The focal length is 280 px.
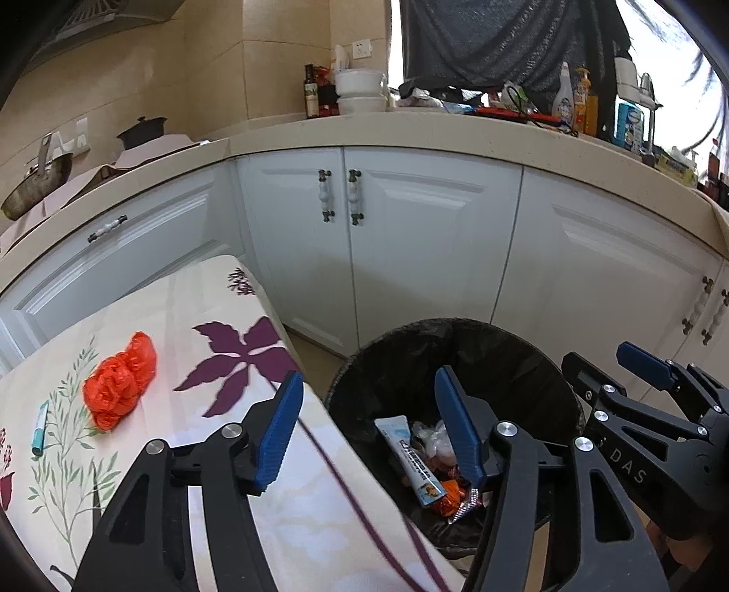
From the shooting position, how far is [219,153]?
606 millimetres

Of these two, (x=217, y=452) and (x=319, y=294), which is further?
(x=319, y=294)

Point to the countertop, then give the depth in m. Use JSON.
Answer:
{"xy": [456, 128], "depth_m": 0.341}

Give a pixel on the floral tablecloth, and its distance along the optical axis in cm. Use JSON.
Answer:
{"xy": [192, 319], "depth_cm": 25.7}

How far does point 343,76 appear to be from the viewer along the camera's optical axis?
713 mm

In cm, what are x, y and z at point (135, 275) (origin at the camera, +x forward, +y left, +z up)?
(52.4, 59.4, 7.8)

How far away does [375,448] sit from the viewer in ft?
1.040

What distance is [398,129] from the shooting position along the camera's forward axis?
1.283ft

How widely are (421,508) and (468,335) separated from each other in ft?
0.751

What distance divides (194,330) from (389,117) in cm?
42.0

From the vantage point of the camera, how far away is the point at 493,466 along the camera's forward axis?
64mm

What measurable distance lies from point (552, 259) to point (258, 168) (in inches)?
28.19

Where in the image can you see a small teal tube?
(40,428)

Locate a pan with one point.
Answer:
(37, 182)

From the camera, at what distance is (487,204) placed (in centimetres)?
41.0

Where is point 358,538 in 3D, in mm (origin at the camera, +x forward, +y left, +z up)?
(109, 5, -122)

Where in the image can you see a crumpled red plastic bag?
(121, 380)

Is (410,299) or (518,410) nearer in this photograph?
(518,410)

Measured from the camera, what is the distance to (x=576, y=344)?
0.430 m

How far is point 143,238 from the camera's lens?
51.8 centimetres

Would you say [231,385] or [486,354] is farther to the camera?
[486,354]

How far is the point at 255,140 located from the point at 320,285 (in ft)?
1.421
